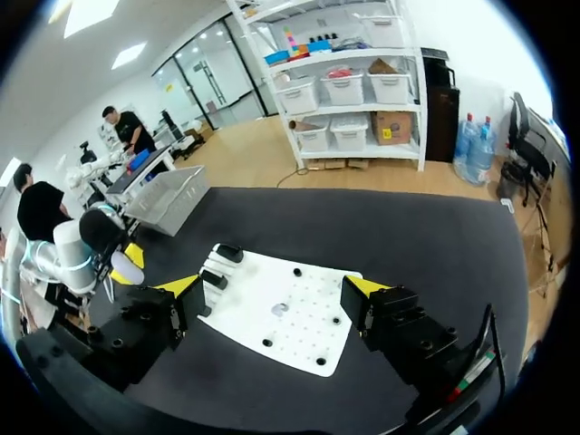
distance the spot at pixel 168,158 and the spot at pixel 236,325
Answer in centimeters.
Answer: approx 181.7 cm
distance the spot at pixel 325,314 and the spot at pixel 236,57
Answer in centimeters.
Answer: approx 392.3 cm
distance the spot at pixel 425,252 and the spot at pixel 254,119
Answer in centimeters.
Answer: approx 397.7 cm
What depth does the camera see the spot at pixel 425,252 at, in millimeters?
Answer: Its depth is about 234 mm.
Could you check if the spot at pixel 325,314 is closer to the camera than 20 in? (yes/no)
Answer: yes
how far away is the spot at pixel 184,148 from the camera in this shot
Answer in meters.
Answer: Close to 3.253 m.
